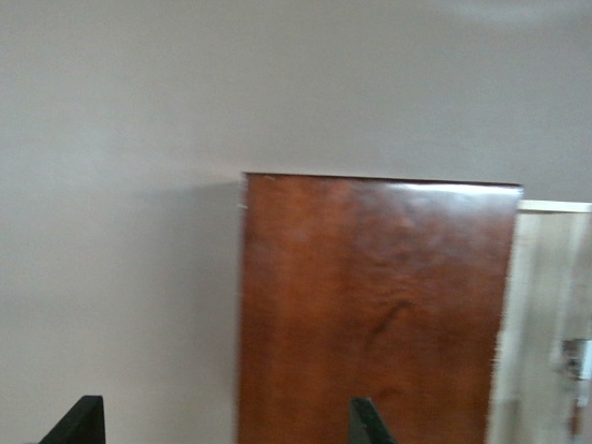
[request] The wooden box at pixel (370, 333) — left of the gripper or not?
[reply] No
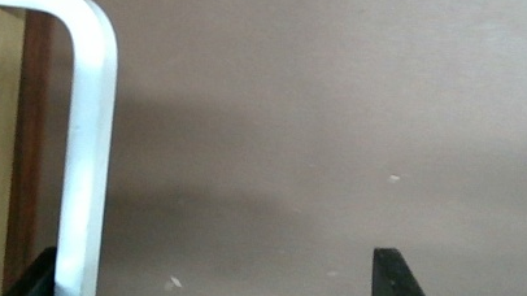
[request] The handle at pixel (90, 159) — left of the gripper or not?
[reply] Yes
